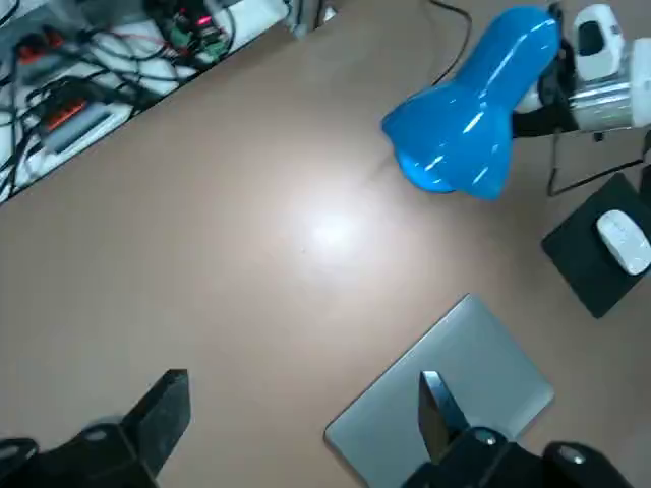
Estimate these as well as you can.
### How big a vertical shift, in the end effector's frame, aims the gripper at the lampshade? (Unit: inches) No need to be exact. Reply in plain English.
To bring the jaws onto the lampshade vertically in the wrist view, the gripper should travel 5 inches up.

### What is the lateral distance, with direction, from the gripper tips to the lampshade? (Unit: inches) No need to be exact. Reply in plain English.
The side-to-side move that centers the gripper on the lampshade is 4 inches to the right.

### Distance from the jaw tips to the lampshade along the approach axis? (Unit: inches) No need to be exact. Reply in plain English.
Ignoring sideways offset, the lampshade is ahead of the fingertips along the approach axis by 5 inches.

